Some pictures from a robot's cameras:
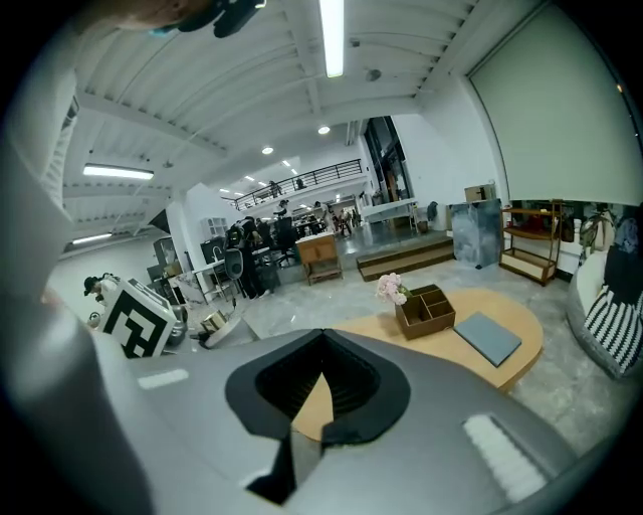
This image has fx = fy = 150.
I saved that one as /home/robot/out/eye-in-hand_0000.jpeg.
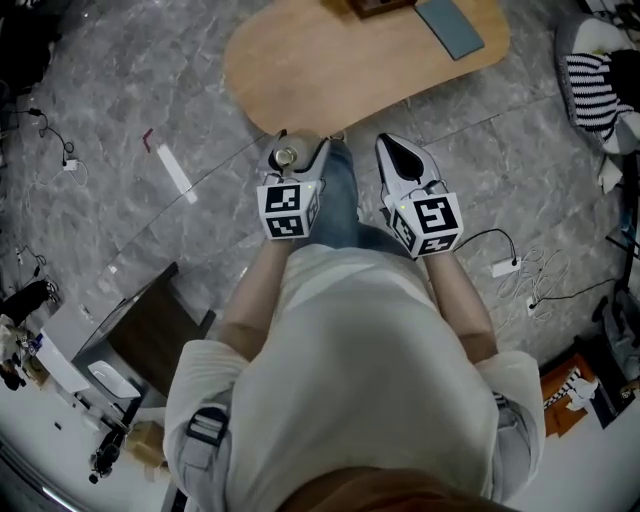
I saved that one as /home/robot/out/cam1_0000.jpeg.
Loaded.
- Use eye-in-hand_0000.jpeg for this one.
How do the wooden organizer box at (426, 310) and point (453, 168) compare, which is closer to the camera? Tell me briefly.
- The wooden organizer box at (426, 310) is in front.
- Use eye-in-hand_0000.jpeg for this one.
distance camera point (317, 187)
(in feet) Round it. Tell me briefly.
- Estimated at 18 feet.
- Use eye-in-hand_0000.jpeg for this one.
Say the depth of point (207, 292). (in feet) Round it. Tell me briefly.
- About 9 feet.
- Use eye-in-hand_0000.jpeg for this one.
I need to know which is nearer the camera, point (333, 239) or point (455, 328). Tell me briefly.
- Closer: point (455, 328)
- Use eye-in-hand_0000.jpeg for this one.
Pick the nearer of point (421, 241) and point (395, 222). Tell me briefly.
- Point (421, 241) is closer to the camera.
